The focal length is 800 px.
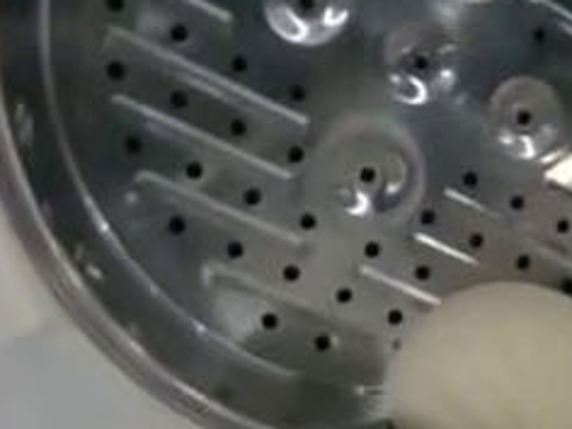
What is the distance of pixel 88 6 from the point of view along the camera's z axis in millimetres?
326

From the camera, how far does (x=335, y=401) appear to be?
0.322 m

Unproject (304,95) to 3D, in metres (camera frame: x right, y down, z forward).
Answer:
(0.009, -0.048, 0.333)

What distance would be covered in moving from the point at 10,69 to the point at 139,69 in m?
0.057

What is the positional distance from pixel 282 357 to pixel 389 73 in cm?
12.7

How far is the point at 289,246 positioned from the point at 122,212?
6.6 centimetres

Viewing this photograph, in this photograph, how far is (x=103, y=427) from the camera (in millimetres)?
503

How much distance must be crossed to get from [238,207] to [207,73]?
5.4cm

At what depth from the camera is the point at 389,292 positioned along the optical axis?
0.344 m

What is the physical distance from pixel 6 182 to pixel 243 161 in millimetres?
97

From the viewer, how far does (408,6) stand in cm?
32.7

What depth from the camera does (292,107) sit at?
333 millimetres

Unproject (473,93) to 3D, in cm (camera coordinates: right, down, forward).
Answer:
(7.9, -5.1, 33.2)

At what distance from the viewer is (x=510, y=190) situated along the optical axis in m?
0.335

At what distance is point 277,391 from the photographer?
315 millimetres

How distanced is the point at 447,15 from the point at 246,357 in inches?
6.46

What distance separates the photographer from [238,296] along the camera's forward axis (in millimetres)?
346

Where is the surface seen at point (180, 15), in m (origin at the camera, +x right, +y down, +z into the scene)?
(-0.038, -0.075, 0.327)
